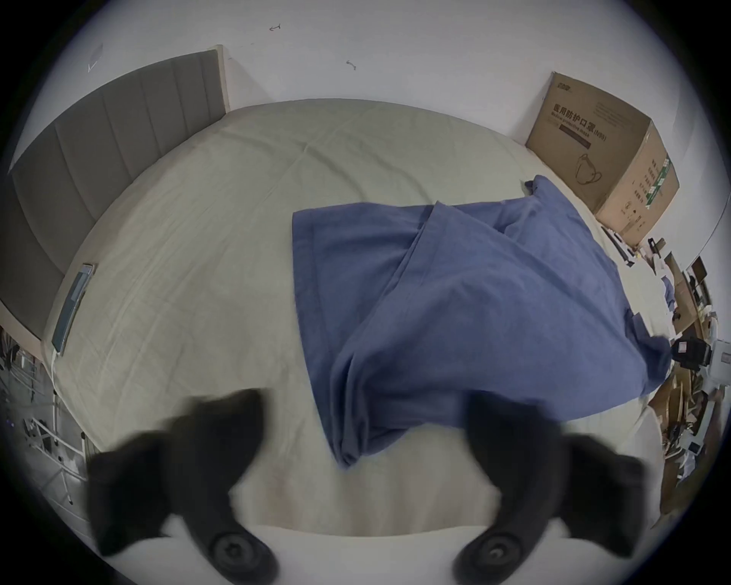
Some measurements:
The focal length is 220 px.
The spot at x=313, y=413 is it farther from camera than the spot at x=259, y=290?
no
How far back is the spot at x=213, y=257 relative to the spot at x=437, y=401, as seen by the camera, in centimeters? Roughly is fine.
The difference in camera distance, the spot at x=213, y=257 minus the spot at x=437, y=401, is 5 centimetres.
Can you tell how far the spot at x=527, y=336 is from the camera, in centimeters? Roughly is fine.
The range from the camera to the spot at x=527, y=336 is 16 centimetres.
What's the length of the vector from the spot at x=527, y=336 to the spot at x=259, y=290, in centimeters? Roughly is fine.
The real-world distance between the spot at x=527, y=336 and the spot at x=259, y=290 is approximately 25 centimetres.
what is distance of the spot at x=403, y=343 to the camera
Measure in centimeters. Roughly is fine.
The distance between the lens and the spot at x=403, y=343 is 14 centimetres.
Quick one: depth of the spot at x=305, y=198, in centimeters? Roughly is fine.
In this image, the depth of the spot at x=305, y=198 is roughly 24 centimetres.
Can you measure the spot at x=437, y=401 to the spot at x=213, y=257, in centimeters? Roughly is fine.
The distance separating the spot at x=437, y=401 and the spot at x=213, y=257 is roughly 24 centimetres.
